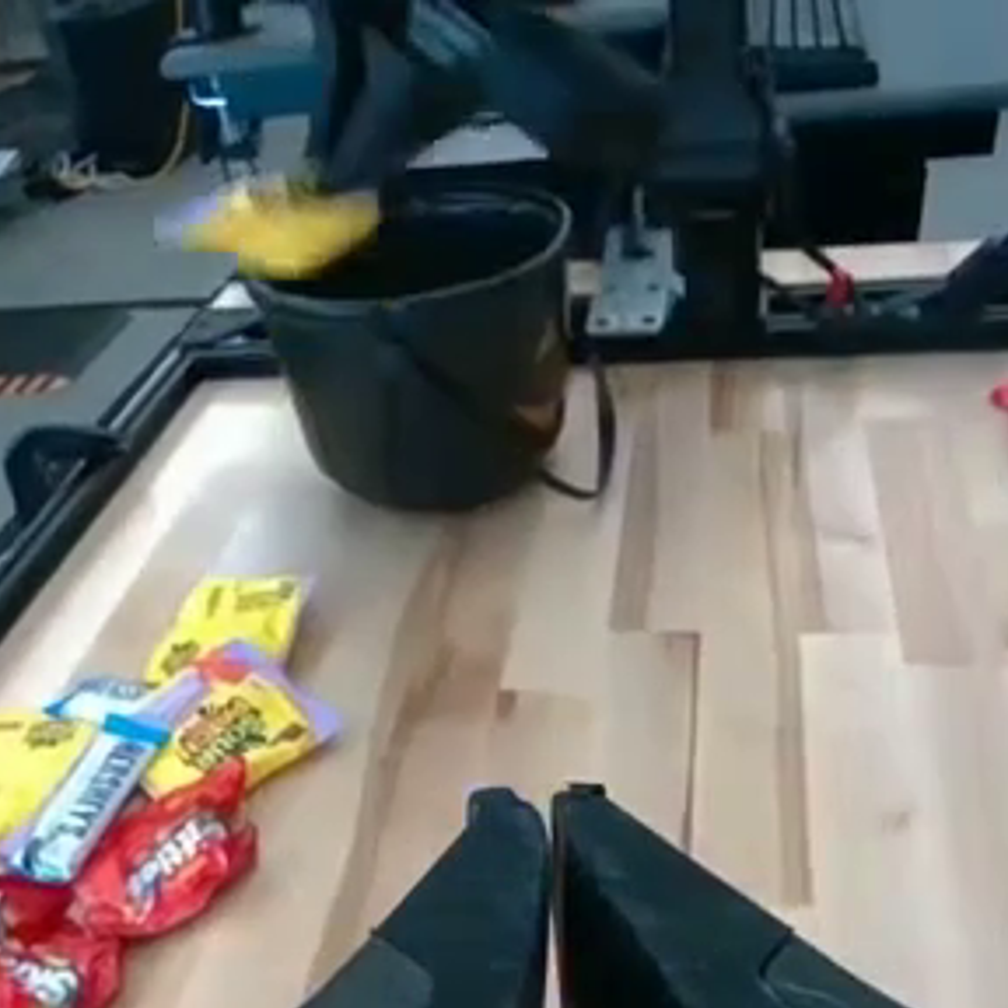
**Question:** what is distance between the red candy packet at x=173, y=855 and the yellow candy packet at x=243, y=610
[a] 8.0 centimeters [b] 16.3 centimeters [c] 4.0 centimeters
**Answer:** b

**Question:** What's the grasp width for the red candy packet at x=173, y=855?
[a] 7.0 centimeters [b] 0.7 centimeters [c] 3.3 centimeters [d] 1.5 centimeters
**Answer:** a

